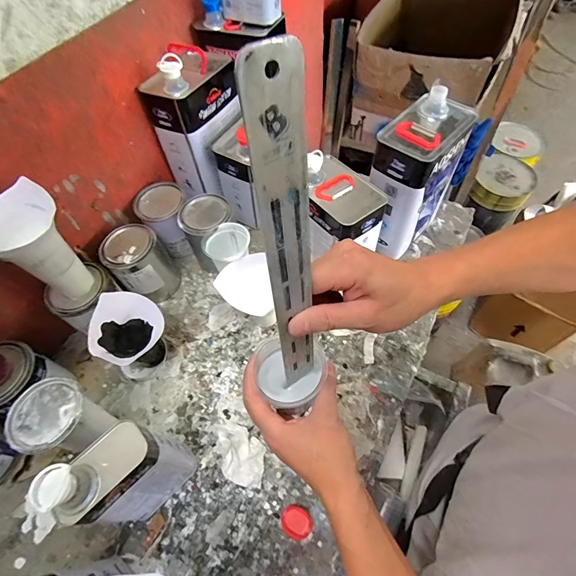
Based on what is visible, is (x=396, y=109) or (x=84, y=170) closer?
(x=84, y=170)

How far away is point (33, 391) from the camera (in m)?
0.47

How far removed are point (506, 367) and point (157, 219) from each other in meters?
1.11

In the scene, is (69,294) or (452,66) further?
(452,66)

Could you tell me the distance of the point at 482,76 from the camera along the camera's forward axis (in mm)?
863

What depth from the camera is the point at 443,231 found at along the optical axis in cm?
78.6

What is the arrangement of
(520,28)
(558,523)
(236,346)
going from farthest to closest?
(520,28) → (236,346) → (558,523)

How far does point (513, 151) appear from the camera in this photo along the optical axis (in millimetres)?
1639

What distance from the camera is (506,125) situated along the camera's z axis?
1623 millimetres

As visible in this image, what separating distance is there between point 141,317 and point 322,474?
0.44 m

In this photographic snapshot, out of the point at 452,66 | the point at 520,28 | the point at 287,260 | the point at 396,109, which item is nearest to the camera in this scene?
the point at 287,260

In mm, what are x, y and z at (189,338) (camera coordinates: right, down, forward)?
(-193, 99, 680)

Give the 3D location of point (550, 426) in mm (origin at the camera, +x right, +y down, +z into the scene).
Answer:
(235, 124, 309)

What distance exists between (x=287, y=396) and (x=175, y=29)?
71.5cm

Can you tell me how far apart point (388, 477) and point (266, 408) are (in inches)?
18.79

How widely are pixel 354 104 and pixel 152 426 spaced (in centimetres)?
104.3

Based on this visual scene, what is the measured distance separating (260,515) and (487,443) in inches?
13.22

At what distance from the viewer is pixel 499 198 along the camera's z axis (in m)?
1.48

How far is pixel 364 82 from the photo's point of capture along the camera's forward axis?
3.300 feet

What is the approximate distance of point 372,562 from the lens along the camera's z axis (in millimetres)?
272

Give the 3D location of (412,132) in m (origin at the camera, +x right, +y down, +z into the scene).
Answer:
(0.206, -0.258, 0.574)

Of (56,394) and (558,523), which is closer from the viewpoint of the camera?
(558,523)

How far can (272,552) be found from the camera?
49.2 centimetres
